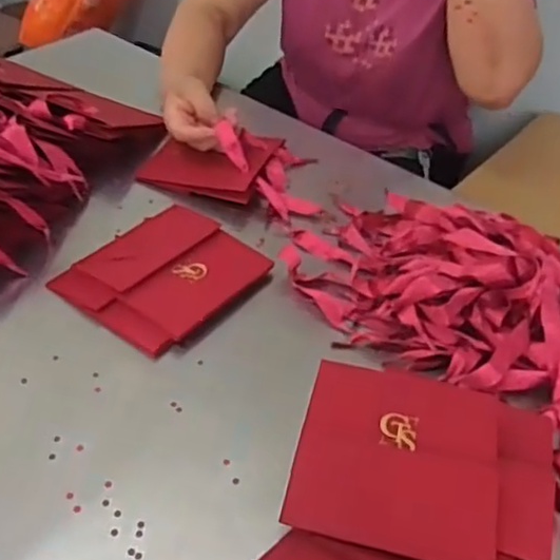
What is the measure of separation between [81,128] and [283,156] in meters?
0.234

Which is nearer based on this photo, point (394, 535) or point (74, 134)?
point (394, 535)

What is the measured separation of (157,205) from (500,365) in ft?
1.327

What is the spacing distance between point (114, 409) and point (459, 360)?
11.54 inches

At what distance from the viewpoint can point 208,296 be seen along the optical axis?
0.643 metres

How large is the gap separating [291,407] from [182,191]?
1.028 ft

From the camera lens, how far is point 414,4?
96.4 centimetres

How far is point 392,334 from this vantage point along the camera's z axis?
2.068ft

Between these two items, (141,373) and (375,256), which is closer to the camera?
(141,373)

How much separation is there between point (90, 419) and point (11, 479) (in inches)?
2.81

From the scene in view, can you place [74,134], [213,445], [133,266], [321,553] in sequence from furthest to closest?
[74,134], [133,266], [213,445], [321,553]

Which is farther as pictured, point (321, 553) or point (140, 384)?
point (140, 384)

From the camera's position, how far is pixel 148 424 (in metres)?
0.552

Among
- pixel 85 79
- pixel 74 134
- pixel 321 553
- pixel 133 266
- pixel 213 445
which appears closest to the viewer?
pixel 321 553

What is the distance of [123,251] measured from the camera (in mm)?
674

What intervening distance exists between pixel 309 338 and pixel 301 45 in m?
0.620

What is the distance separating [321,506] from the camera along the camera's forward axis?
47.0 cm

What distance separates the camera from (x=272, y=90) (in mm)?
1288

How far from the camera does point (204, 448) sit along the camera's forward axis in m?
0.540

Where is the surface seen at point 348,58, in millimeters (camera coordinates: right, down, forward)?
(107, -344, 1047)

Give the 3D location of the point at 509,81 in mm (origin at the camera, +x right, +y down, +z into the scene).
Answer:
(283, -244, 828)

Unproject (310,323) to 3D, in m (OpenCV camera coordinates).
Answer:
(0.029, 0.041, 0.650)

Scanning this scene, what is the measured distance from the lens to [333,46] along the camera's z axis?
1.044 metres
